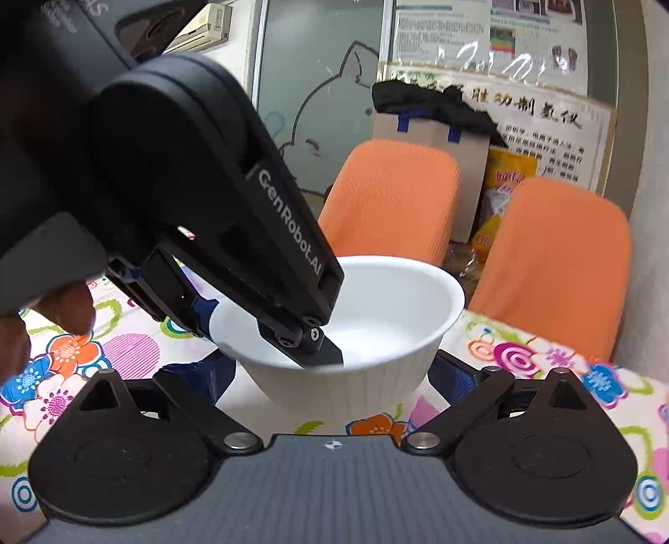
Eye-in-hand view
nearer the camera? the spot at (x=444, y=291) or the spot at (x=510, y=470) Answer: The spot at (x=510, y=470).
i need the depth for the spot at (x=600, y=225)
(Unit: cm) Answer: 52.2 centimetres.
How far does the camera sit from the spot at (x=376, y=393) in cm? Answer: 10.6 centimetres.
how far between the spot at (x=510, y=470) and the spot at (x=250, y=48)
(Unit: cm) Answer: 197.9 centimetres.
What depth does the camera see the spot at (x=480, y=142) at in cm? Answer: 85.7 centimetres.
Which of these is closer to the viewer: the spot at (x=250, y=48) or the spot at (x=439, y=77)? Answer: The spot at (x=439, y=77).
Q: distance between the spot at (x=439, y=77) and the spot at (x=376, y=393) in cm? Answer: 124.8 centimetres.
